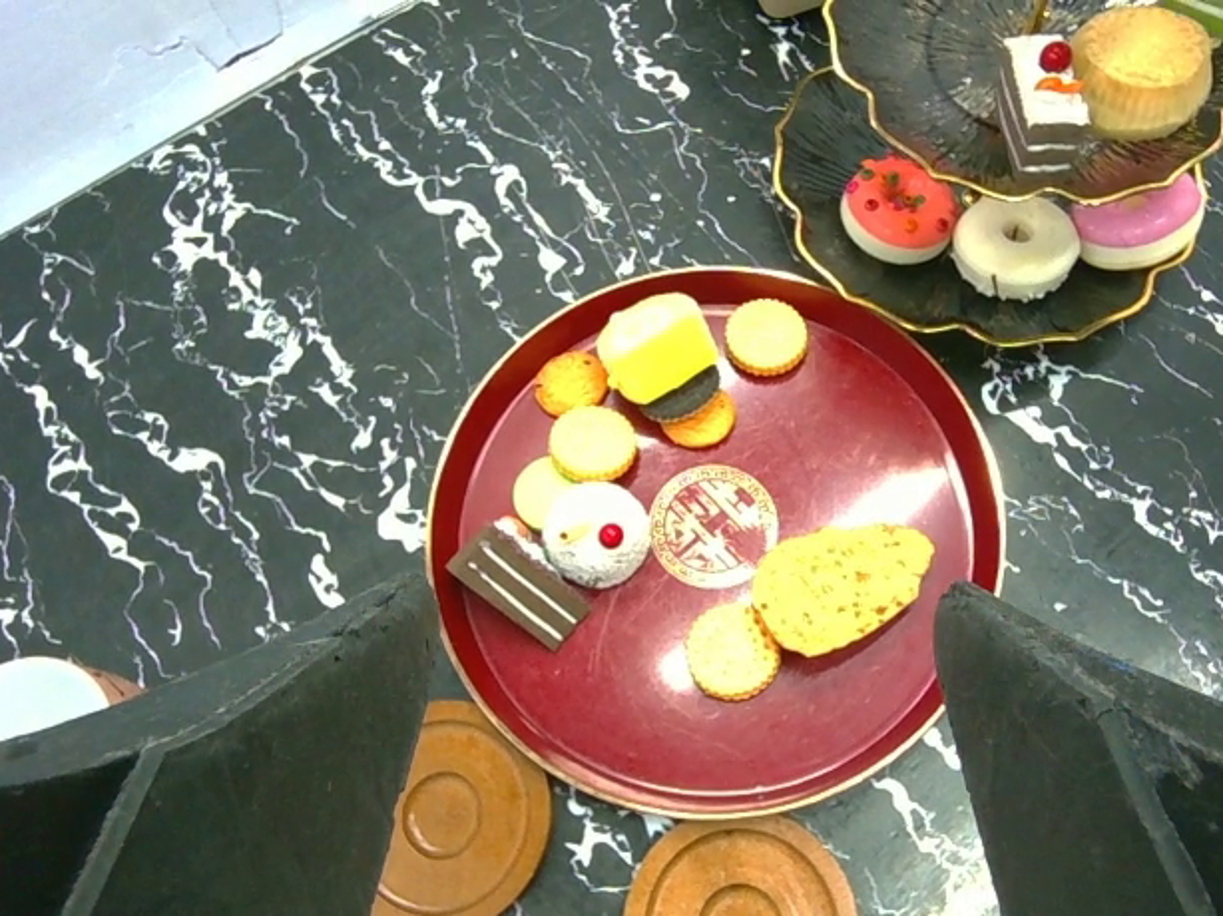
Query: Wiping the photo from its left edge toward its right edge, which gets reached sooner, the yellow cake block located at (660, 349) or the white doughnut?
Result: the yellow cake block
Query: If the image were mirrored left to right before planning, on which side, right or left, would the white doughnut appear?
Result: left
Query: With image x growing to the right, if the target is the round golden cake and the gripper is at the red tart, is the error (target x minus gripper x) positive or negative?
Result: positive
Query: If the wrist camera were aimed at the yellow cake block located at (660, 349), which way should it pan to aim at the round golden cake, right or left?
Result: right
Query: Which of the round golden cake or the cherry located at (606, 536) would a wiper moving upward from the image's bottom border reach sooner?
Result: the cherry
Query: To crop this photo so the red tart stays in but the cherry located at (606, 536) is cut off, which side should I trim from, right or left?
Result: left
